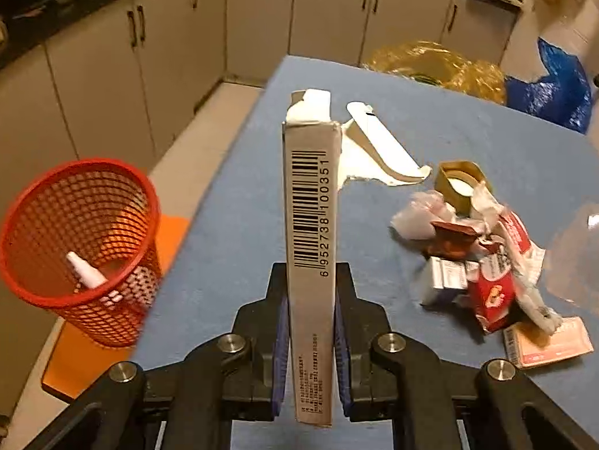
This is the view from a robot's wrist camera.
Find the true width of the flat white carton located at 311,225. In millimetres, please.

14

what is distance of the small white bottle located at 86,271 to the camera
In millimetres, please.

406

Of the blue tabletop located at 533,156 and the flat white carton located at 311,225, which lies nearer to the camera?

flat white carton

